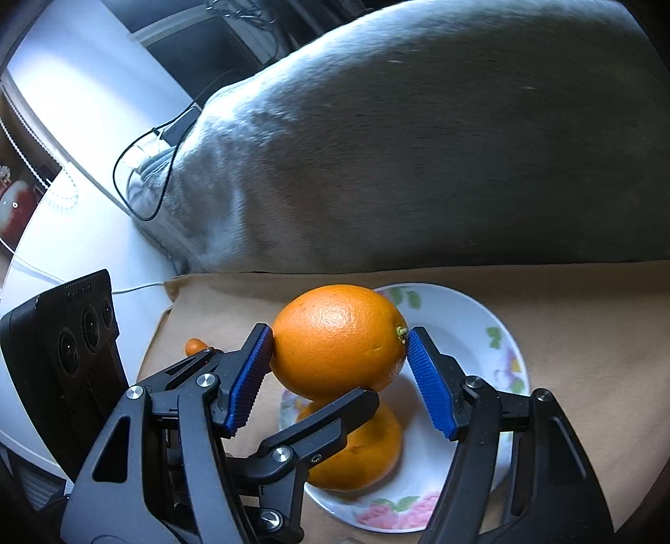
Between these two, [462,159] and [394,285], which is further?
[394,285]

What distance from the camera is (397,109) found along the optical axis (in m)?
0.105

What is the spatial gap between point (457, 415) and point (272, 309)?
10.01 inches

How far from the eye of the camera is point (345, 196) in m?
0.162

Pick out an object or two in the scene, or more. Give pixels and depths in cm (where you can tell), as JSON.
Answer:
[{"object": "white floral plate", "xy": [472, 335], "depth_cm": 14.7}, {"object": "beige tabletop", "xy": [586, 335]}, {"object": "small orange fruit", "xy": [195, 346]}, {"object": "large grey cushion", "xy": [418, 146], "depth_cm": 11.9}, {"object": "bright orange", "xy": [336, 339], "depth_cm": 10.8}]

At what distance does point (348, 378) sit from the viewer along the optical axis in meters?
0.105

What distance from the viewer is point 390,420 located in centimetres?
13.7

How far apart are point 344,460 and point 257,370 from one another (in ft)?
0.270

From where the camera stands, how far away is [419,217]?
0.162 meters

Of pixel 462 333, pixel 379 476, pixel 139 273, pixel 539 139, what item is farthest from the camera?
pixel 139 273

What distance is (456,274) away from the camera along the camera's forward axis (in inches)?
7.25

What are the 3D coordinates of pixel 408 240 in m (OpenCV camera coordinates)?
(0.053, -0.018, 0.185)

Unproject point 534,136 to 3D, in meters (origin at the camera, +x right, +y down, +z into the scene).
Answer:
(0.096, -0.062, 0.085)

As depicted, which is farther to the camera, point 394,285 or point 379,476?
point 394,285

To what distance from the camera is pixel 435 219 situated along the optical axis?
0.521ft

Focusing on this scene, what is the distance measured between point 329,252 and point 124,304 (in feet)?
1.541

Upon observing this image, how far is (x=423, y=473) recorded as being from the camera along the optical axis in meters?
0.117

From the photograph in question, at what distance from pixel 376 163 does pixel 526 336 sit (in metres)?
0.151
